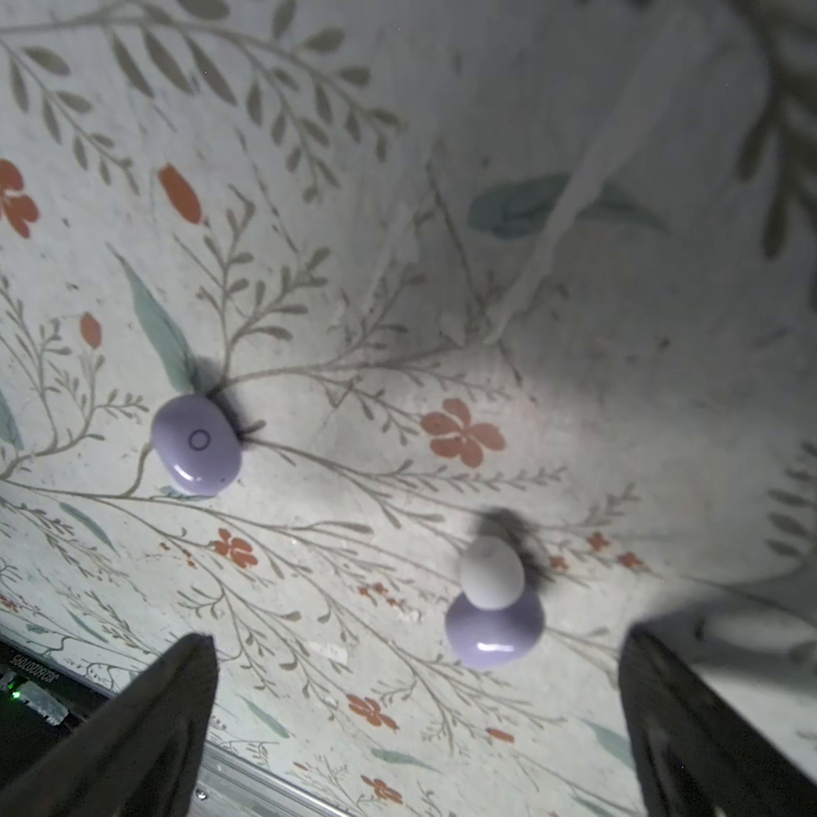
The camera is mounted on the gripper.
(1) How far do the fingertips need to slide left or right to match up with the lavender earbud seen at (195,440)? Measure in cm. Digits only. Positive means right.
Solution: -4.8
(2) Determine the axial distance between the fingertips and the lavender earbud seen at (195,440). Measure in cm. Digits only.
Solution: 1.9
